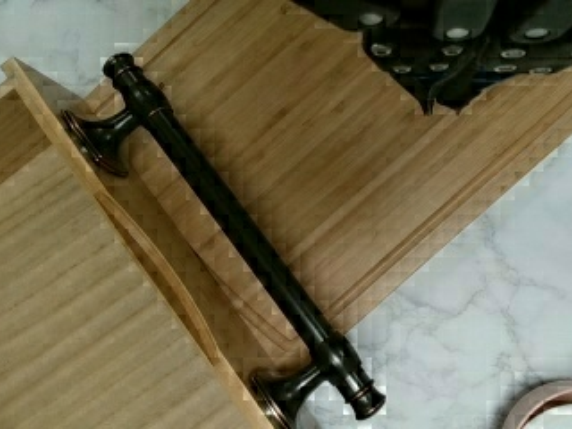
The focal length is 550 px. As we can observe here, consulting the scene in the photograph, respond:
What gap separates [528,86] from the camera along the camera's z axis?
43.4cm

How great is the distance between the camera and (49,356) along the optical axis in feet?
1.564

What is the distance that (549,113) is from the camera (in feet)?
1.414

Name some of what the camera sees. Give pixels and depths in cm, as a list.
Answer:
- long dark metal bar handle (229, 229): 39.6 cm

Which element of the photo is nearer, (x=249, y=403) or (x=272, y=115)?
(x=249, y=403)

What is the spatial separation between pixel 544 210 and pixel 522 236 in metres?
0.028

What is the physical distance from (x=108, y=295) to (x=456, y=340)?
28.9 centimetres

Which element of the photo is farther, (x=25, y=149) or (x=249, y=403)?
(x=25, y=149)

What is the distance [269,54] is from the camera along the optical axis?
0.471m

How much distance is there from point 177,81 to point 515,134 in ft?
0.939

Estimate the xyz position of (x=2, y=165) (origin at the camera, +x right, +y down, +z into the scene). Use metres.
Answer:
(-0.230, -0.040, 0.470)

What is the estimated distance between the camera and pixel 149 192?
46.8 centimetres

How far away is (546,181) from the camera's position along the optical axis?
435 millimetres

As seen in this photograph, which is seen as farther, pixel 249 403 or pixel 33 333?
pixel 33 333

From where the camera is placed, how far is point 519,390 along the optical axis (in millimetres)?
429

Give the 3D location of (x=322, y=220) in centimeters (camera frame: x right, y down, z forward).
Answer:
(3.0, 0.5, 45.2)

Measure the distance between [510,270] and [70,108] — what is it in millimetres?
371

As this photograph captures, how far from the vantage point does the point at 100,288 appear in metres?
0.474
